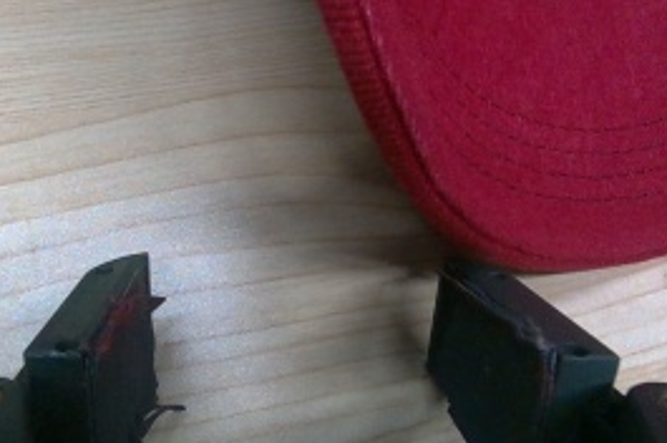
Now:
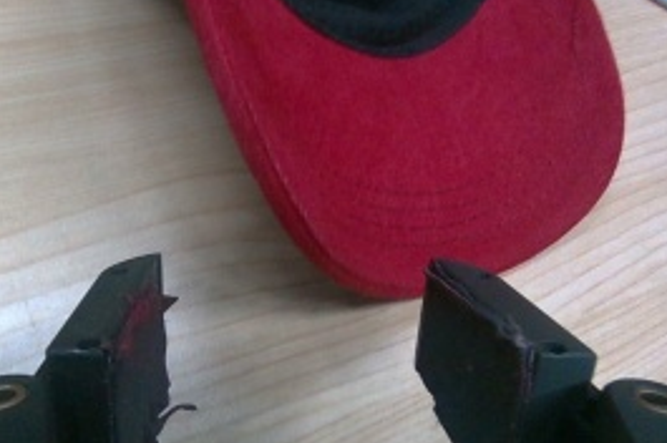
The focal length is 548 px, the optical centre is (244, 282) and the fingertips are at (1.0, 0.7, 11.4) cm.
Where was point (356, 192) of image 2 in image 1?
[479, 108]
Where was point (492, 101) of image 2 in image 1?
out of view
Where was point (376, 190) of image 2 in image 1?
[508, 112]
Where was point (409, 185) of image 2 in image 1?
[555, 114]
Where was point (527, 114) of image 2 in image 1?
out of view
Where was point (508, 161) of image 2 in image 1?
out of view
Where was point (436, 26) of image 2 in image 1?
out of view
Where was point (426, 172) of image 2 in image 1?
[581, 100]
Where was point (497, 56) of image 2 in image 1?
out of view
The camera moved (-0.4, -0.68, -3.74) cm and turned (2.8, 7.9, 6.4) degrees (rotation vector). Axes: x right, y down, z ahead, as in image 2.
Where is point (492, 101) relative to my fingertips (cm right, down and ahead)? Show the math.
In image 1: out of view, so can't triangulate
Depth by eye ≈ 18.0 cm
Right of the camera = (x - centre x) · depth / focal length = (492 - 244) · 18.0 / 548 = 8.1 cm
Down from the camera = (y - centre y) · depth / focal length = (101 - 282) · 18.0 / 548 = -5.9 cm
Offset = (right, down, depth) - fingertips = (8.1, -5.9, 18.0) - (1.0, 0.7, 11.4) = (7.1, -6.6, 6.6) cm
If I closed now, would that point be between the fingertips? no
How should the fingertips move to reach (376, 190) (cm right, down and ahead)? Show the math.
In image 1: (508, 112)
Lens distortion: small
With the camera's turn undone = (508, 112) rotated by (-2.8, -7.9, -6.4) degrees = (400, 126)
Disparity in y = 126 - 190 = -64 px
Pixels from centre = 126 - 282 = -156 px
Depth = (focal length · move down - pixels from centre · move ahead) / disparity = (548 · (-0.68) - (-156) · (-3.74)) / (-64) = (-372.64 - 583.44) / (-64) = -956.08 / (-64) = 14.9 cm
Right of the camera = (x - centre x) · depth / focal length = (376 - 244) · 14.9 / 548 = 3.6 cm
Down from the camera = (y - centre y) · depth / focal length = (190 - 282) · 14.9 / 548 = -2.5 cm
Offset = (right, down, depth) - fingertips = (3.6, -2.5, 14.9) - (1.0, 0.7, 11.4) = (2.6, -3.2, 3.5) cm
If I closed now, would that point be between the fingertips? no
